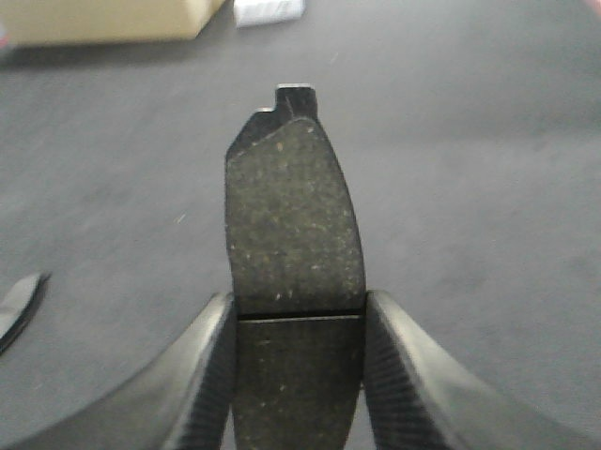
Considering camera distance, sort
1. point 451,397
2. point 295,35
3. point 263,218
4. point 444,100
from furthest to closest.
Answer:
1. point 295,35
2. point 444,100
3. point 263,218
4. point 451,397

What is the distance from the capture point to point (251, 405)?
0.123 meters

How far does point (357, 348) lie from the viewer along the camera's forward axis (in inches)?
4.79

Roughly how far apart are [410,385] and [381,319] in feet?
0.084

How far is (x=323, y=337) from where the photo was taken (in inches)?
4.72

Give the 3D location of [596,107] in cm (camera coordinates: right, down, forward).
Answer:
(38.4, -13.4, 60.4)

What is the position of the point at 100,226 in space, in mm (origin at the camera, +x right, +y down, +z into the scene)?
(-243, 20, 567)

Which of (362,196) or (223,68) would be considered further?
(223,68)

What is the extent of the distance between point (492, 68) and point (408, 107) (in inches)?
6.23

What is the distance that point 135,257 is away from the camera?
20.50 inches

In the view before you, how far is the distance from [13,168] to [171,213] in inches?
11.87

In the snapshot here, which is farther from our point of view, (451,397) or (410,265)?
(410,265)

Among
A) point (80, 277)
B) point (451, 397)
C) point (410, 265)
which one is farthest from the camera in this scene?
point (80, 277)

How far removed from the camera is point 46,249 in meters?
0.550

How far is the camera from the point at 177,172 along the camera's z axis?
24.72 inches

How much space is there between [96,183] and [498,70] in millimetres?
605

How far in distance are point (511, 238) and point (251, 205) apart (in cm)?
41.5

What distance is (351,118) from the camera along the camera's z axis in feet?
2.177

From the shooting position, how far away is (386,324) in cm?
10.6

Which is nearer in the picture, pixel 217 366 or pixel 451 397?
pixel 451 397

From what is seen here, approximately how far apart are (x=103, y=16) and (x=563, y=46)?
2.831 ft

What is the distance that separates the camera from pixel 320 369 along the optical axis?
0.122 meters

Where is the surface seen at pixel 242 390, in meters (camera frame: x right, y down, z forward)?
(-0.015, 0.047, 0.122)
